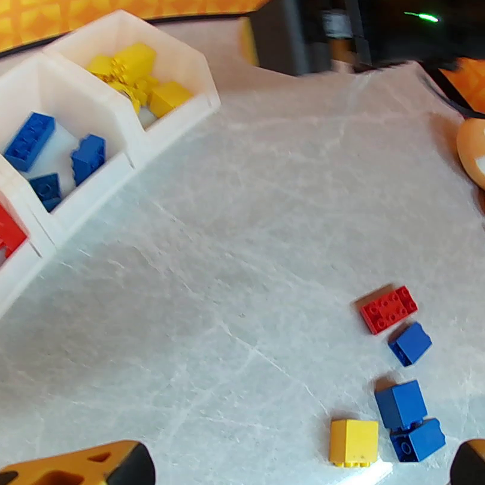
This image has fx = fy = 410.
Someone wants to drag the dark blue lego at pixel column 32, row 136 to the red lego at pixel column 397, row 304. Do they drag it right or left in the picture?

Right

As pictured, is the blue brick at pixel column 402, row 404 to the left or the right of the gripper fingers?

Right

Ignoring horizontal offset, is the red lego at pixel column 397, row 304 down or up from the blue brick at pixel column 402, row 404 in the frame?

Up

left or right: which way should the yellow brick at pixel column 354, row 438 move to be centred horizontally in the shot?

Left

